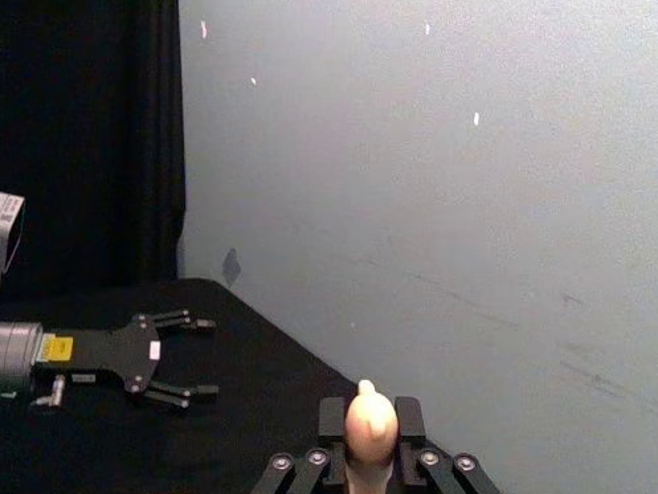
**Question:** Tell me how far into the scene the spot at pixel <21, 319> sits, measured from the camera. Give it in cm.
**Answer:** Its depth is about 78.0 cm.

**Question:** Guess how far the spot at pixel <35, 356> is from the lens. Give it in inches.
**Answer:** Its depth is about 16.8 in.

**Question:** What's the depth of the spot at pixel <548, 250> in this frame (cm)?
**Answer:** The camera is 45.8 cm from the spot at pixel <548, 250>.

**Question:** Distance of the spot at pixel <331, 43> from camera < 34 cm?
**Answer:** No

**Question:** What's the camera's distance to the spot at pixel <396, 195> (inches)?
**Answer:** 23.6 in, roughly.

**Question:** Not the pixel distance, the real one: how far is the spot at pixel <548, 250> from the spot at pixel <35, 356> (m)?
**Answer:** approx 0.444 m

